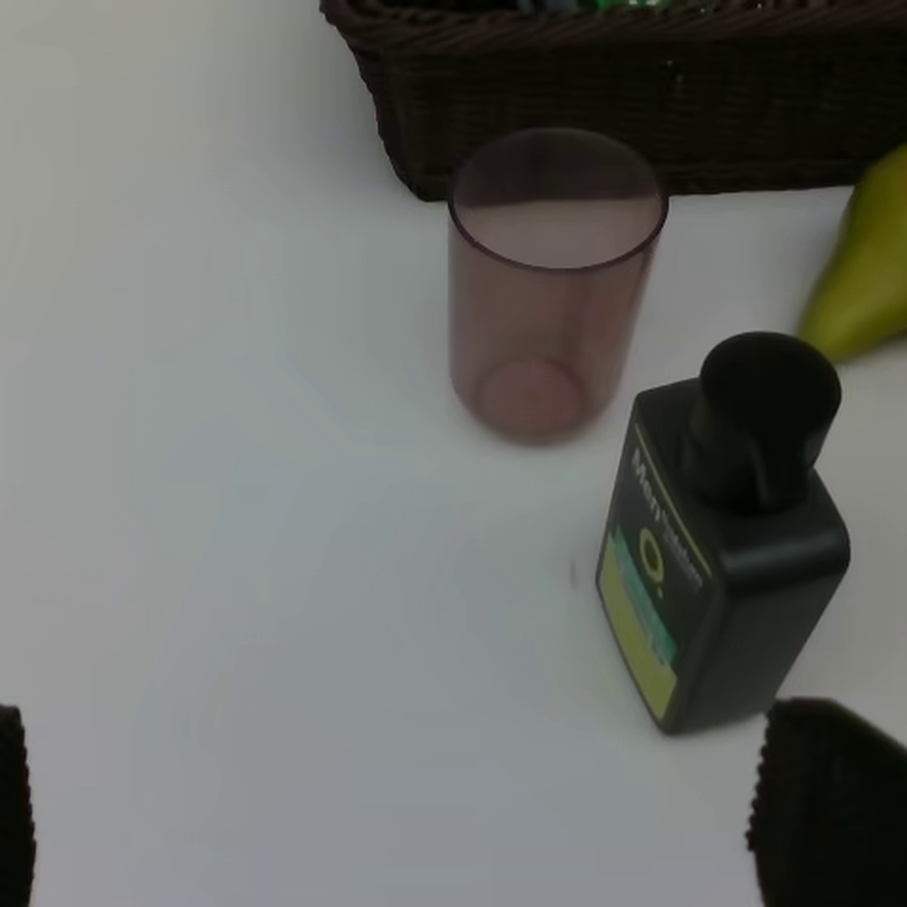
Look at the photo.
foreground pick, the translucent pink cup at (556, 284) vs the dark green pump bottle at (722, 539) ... dark green pump bottle
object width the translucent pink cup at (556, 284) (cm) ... 6.2
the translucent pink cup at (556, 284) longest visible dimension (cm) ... 10.6
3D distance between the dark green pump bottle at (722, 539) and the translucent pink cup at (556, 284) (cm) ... 10.1
